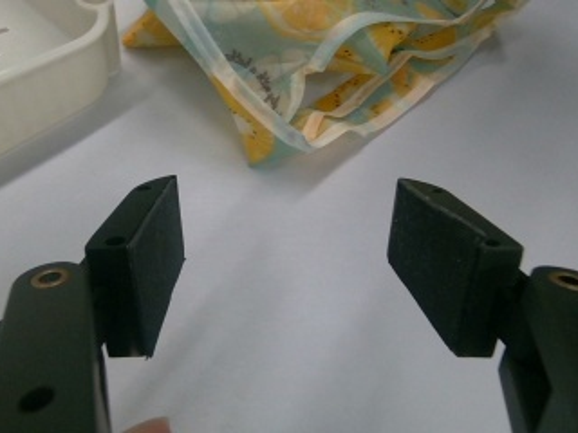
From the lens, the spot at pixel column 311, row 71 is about 187 millimeters away.
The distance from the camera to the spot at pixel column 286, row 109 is 181 millimeters.
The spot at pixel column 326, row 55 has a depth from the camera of 184 millimeters.
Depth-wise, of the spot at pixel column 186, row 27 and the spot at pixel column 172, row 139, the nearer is the spot at pixel column 186, row 27.
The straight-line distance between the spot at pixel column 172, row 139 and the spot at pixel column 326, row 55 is 83 millimeters.
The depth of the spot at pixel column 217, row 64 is 161 millimeters.
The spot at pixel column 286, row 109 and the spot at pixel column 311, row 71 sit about 23 millimeters from each other.
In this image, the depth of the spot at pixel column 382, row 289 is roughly 176 millimeters.
